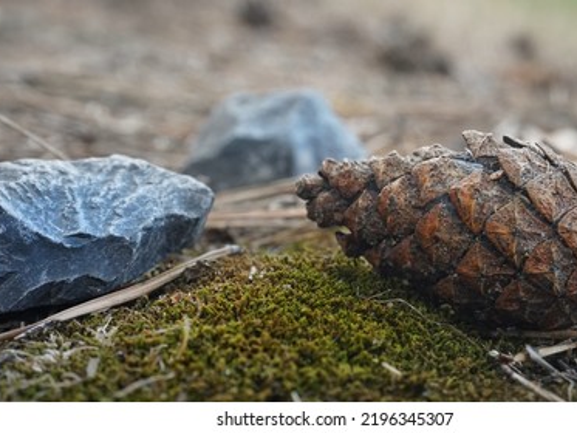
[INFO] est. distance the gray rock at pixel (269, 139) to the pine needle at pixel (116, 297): 10 cm
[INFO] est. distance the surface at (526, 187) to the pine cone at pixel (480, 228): 1 cm
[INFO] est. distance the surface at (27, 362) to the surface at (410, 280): 6 cm
